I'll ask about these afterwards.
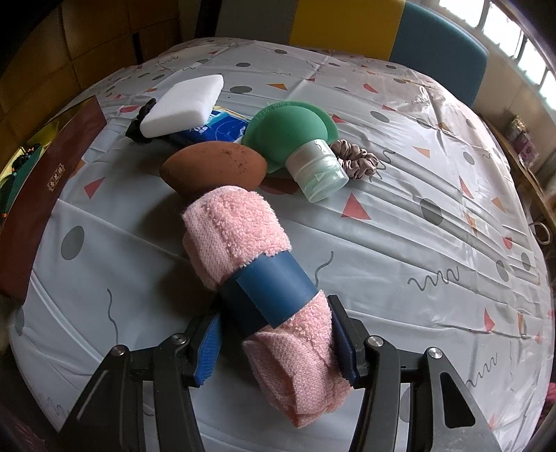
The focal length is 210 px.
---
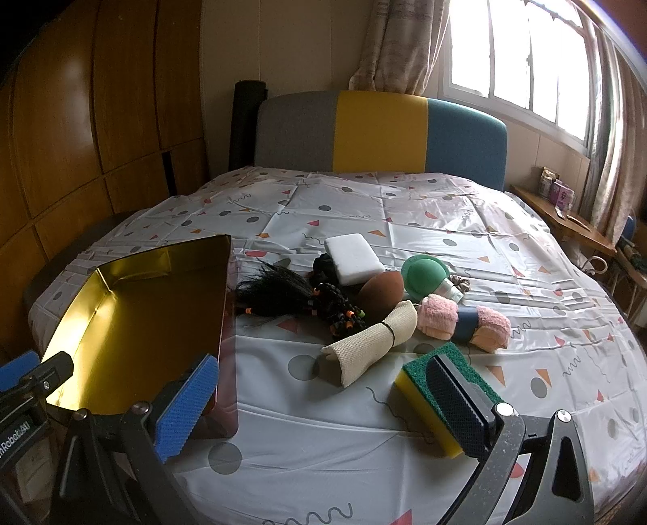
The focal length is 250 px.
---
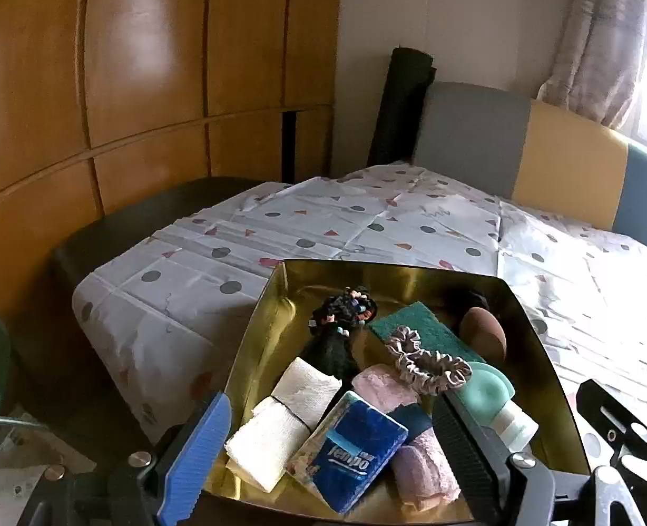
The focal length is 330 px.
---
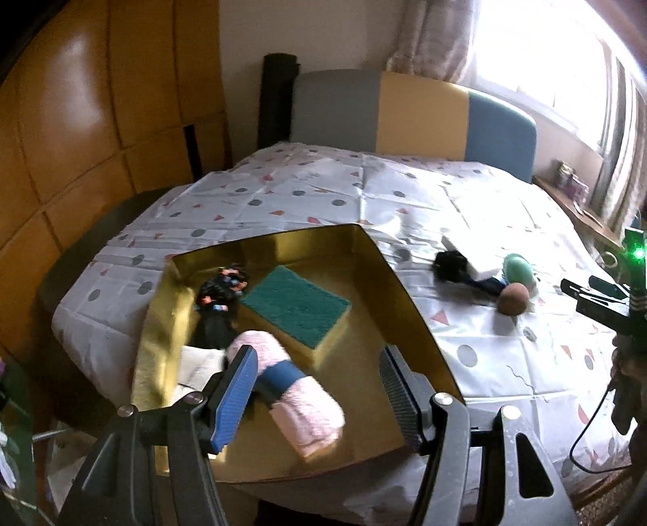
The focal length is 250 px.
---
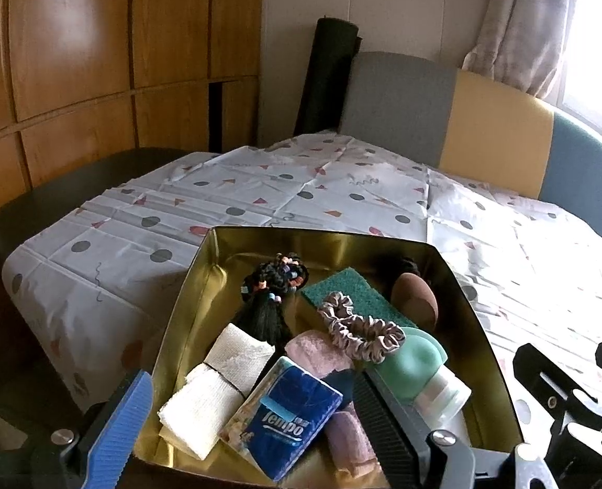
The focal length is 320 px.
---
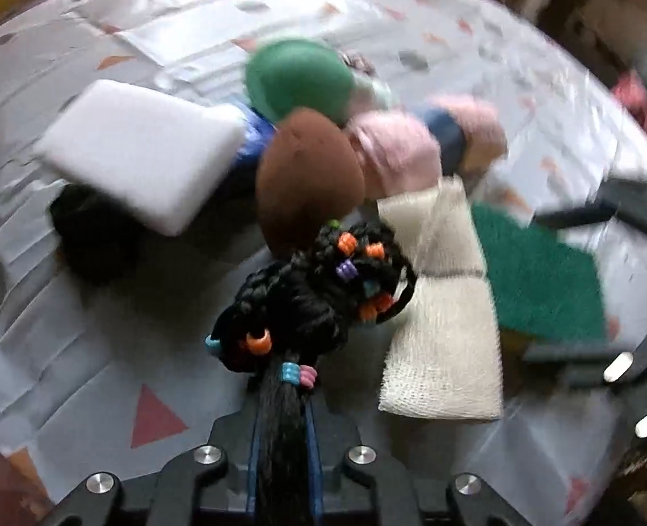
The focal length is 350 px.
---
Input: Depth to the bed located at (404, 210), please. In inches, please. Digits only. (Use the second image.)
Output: 22.8
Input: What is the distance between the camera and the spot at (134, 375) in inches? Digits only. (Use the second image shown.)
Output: 8.5
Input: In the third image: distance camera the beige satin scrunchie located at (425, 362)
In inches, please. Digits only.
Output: 9.4
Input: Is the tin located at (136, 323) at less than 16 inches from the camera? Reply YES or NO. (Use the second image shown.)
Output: YES
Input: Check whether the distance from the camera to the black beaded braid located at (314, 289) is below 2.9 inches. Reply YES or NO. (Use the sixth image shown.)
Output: NO
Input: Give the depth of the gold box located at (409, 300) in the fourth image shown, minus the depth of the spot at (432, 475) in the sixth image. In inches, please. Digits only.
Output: 4.2
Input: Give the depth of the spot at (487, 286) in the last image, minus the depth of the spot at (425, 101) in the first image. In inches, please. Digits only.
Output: -5.7
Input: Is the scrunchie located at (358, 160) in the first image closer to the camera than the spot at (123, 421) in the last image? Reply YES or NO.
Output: NO
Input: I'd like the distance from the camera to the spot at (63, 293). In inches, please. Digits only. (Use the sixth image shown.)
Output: 5.2
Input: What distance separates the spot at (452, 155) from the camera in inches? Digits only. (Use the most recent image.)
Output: 7.4
